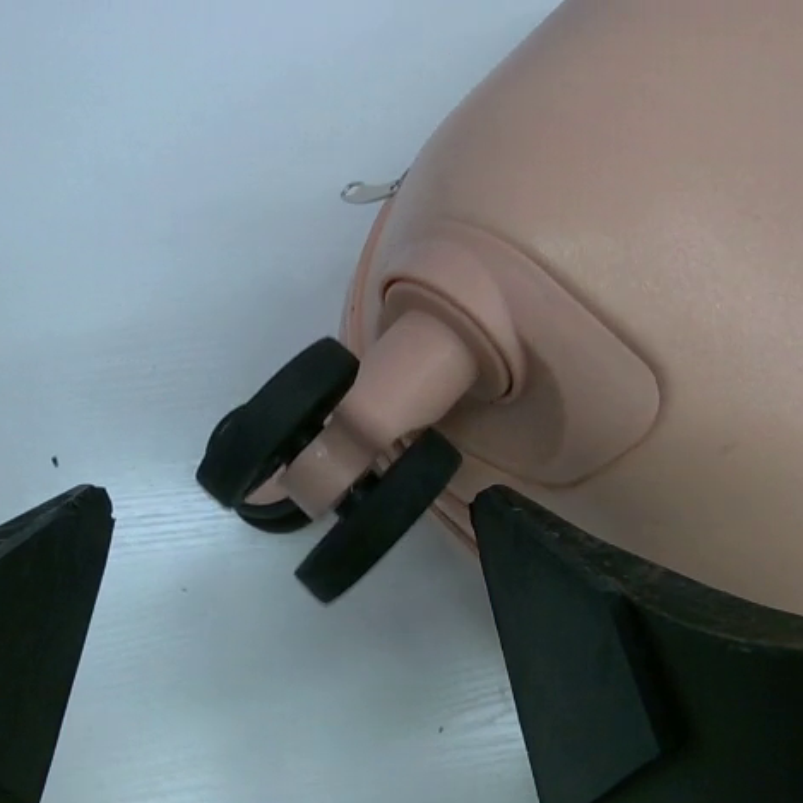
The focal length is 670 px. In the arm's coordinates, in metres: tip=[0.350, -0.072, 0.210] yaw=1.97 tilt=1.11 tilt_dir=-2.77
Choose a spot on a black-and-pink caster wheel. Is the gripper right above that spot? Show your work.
Black-and-pink caster wheel: at (322, 471)
Where the gripper would land: (293, 491)
Gap right in the image: about 0.006 m
Gap up in the image: about 0.004 m
Image right, in the arm's axes = (cos(yaw), sin(yaw)) = (cos(1.97), sin(1.97)) = (-0.389, 0.921)
Image up, in the arm's axes = (-sin(yaw), cos(yaw)) = (-0.921, -0.389)
Move = gap right * image right + gap up * image up = 0.006 * (-0.389, 0.921) + 0.004 * (-0.921, -0.389) = (-0.006, 0.004) m
Target = tip + move = (0.350, -0.072) + (-0.006, 0.004) = (0.344, -0.068) m
Length of the move = sqrt((-0.006)^2 + 0.004^2) = 0.007 m
Lined up (within 0.02 m)? 0.007 < 0.02, so yes
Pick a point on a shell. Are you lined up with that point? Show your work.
Shell: at (656, 223)
Where the gripper would land: (293, 491)
Gap right in the image: about 0.078 m
Gap up in the image: about 0.056 m
Image right, in the arm's axes = (cos(yaw), sin(yaw)) = (cos(1.97), sin(1.97)) = (-0.389, 0.921)
Image up, in the arm's axes = (-sin(yaw), cos(yaw)) = (-0.921, -0.389)
Move = gap right * image right + gap up * image up = 0.078 * (-0.389, 0.921) + 0.056 * (-0.921, -0.389) = (-0.082, 0.050) m
Target = tip + move = (0.350, -0.072) + (-0.082, 0.050) = (0.268, -0.022) m
Length of the move = sqrt((-0.082)^2 + 0.050^2) = 0.096 m
Lined up (within 0.02 m)? 0.096 >= 0.02, so no
